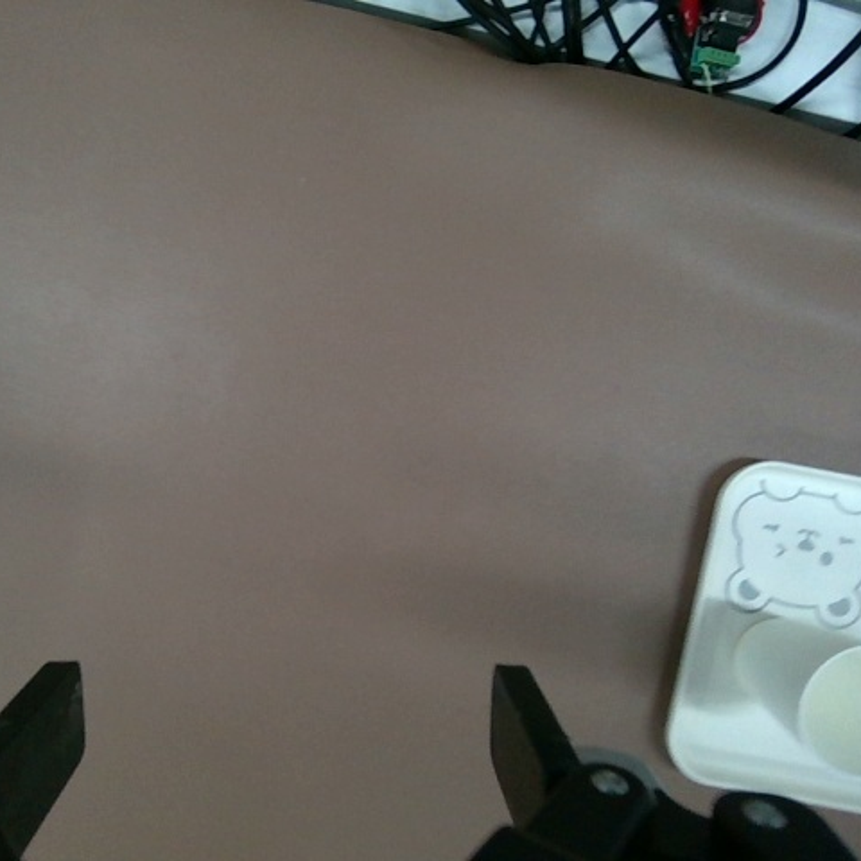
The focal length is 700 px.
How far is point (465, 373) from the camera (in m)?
0.46
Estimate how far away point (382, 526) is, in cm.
46.7
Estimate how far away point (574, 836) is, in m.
0.09
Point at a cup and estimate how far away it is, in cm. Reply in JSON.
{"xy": [829, 686], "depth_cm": 38.2}
